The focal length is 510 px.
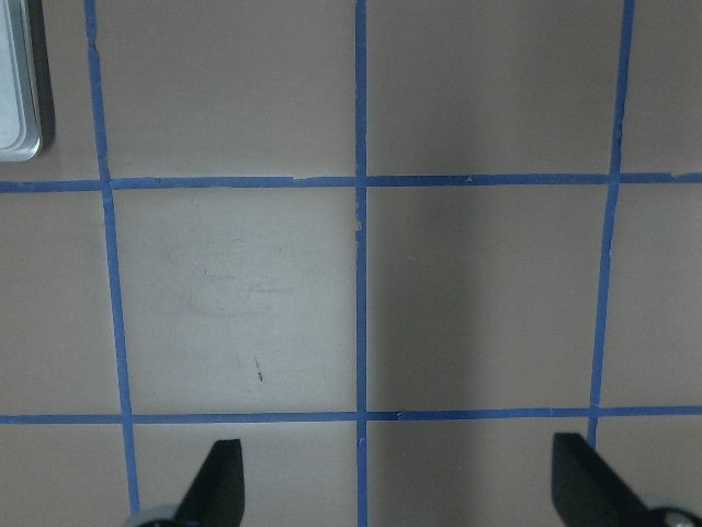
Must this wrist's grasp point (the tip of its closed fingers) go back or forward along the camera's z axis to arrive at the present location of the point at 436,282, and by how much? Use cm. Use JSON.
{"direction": "forward", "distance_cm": 34.5}

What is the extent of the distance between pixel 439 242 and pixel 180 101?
10.92 inches

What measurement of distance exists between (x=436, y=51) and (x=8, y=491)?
628mm

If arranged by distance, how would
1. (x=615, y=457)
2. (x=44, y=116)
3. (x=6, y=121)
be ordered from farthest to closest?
1. (x=615, y=457)
2. (x=44, y=116)
3. (x=6, y=121)

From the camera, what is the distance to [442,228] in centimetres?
49.5

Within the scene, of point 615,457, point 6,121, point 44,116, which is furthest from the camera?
point 615,457

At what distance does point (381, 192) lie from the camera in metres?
0.489

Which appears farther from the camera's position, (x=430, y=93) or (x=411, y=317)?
(x=411, y=317)

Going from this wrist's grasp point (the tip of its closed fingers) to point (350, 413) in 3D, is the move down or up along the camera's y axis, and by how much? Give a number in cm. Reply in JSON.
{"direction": "down", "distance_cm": 9.6}

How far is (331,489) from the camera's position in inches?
21.40

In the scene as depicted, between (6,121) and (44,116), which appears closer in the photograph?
(6,121)

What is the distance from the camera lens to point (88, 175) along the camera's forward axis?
1.581ft

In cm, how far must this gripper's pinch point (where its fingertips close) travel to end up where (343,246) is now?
34.6

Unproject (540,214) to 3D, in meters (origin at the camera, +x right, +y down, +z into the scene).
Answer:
(0.181, -0.049, 0.494)

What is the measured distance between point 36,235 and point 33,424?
0.652 feet

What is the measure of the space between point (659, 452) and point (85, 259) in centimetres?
62.6

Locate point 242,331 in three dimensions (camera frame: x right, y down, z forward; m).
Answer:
(-0.112, 0.066, 0.512)

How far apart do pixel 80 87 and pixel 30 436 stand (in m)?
0.358

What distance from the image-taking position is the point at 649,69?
47.1 centimetres

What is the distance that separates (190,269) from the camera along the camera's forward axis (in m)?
0.500

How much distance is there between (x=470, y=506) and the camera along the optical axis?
549 millimetres

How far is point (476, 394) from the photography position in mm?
526

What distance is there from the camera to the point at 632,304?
511 mm

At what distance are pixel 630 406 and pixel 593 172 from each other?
24.8cm

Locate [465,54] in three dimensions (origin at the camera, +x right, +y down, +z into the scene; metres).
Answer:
(0.102, -0.194, 0.467)

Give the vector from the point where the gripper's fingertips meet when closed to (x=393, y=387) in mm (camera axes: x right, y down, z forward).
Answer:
(28, 68, 364)

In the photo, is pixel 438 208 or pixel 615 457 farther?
pixel 615 457
